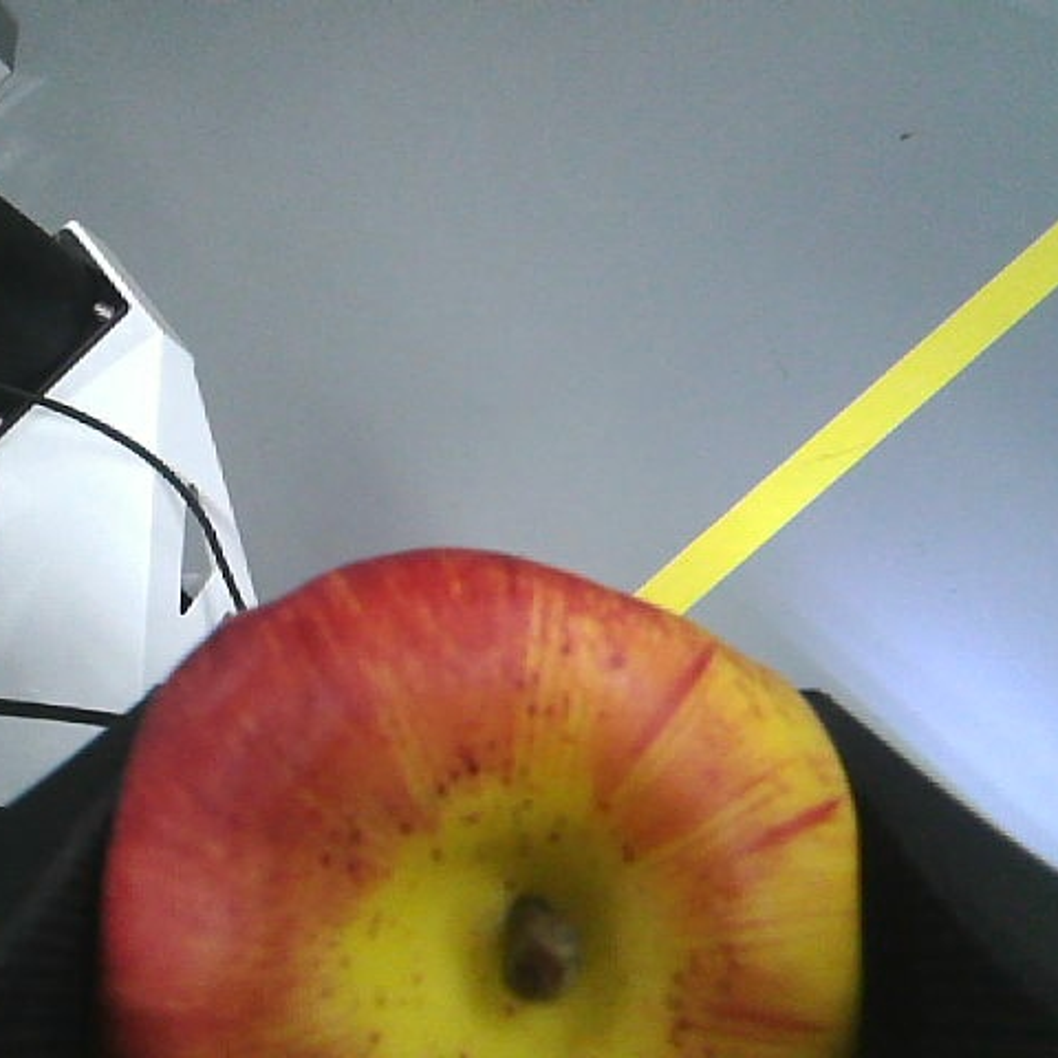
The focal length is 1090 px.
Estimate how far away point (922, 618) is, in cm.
107.5
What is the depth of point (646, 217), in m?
1.398
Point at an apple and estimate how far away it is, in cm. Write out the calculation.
Pixel: (488, 794)
Edges: (120, 804), (851, 804)
Span in pixels = 851 - 120 = 731 px
Actual span: about 5.9 cm
Distance from the camera = focal length * actual span / span in pixels = 1090 * 5.9 / 731 = 8.8 cm
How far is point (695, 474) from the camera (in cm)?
122.8
